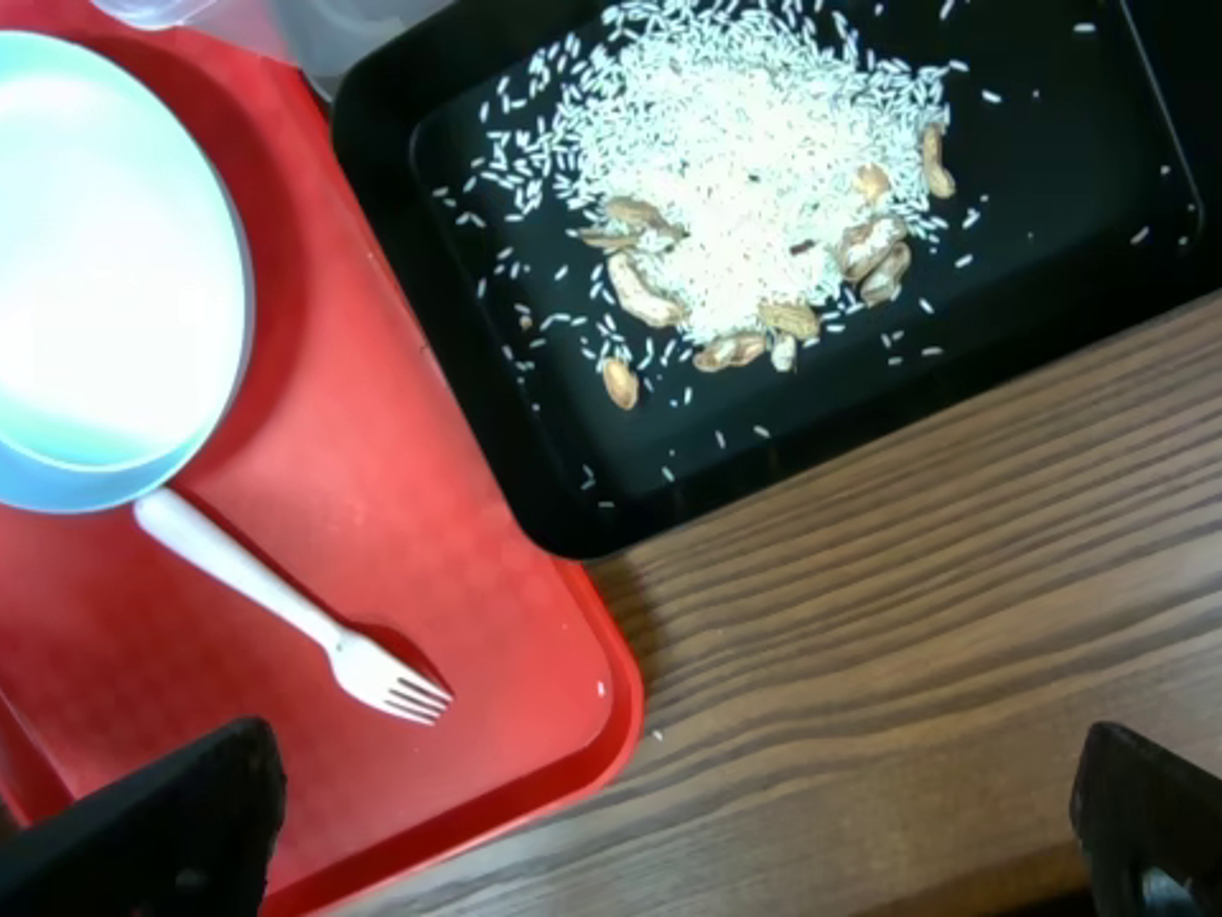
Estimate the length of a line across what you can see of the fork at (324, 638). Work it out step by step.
Real span ≈ 15.5 cm
Edge pixels: (136, 502), (435, 719)
Apparent span = √((435 − 136)² + (719 − 502)²) = 369 px
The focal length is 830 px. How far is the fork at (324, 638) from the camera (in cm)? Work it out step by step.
Distance = focal length × real span ÷ apparent span = 830 × 15.5 ÷ 369 = 34.9 cm
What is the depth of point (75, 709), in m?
0.38
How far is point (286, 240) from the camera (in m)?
0.32
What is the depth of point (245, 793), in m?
0.09
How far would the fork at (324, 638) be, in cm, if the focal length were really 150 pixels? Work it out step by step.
Distance = focal length × real span ÷ apparent span = 150 × 15.5 ÷ 369 = 6.3 cm
